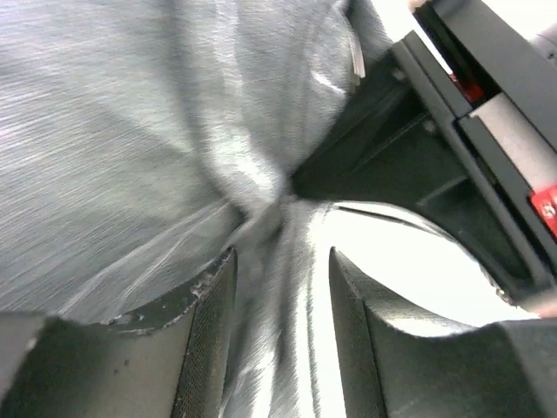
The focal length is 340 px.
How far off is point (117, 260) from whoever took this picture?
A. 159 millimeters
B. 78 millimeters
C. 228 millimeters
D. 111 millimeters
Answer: D.
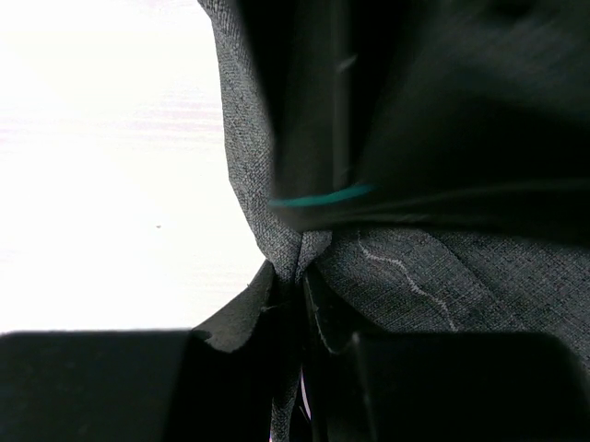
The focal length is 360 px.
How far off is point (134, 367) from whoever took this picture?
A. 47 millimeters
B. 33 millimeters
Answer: B.
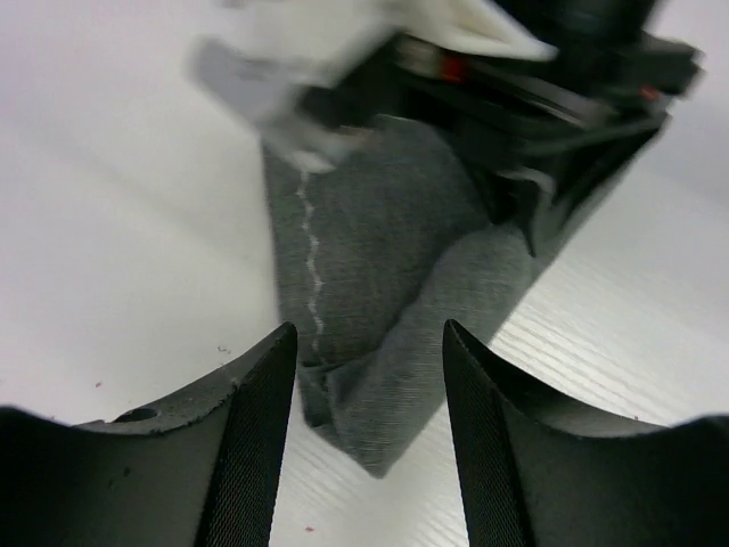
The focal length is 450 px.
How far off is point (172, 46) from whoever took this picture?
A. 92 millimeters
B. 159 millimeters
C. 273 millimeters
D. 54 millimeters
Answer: C.
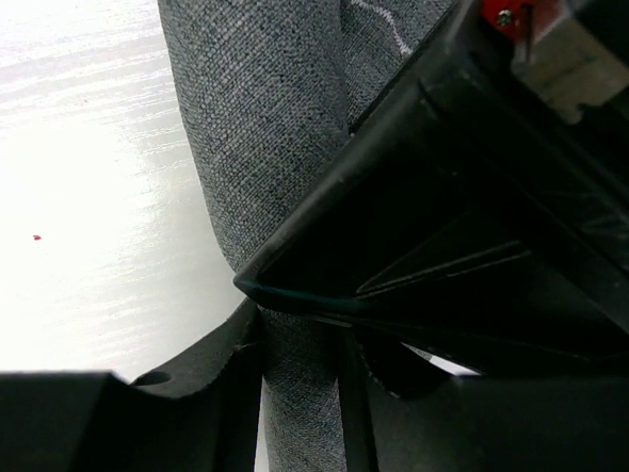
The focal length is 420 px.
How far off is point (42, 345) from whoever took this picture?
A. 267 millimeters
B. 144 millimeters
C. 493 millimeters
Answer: B.
